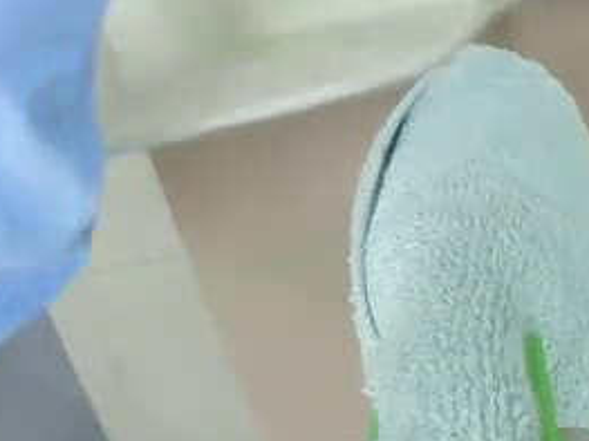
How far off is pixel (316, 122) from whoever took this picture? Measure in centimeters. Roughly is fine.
Its depth is about 50 centimeters.
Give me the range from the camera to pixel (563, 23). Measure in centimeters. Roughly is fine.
Approximately 42 centimeters.
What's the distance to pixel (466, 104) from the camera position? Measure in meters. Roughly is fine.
It's roughly 0.20 meters from the lens.
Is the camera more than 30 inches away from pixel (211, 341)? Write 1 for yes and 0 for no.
1
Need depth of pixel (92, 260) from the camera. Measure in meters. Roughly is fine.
Pixel (92, 260) sits about 1.78 meters away.
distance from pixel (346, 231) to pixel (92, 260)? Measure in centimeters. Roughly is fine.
They're about 135 centimeters apart.
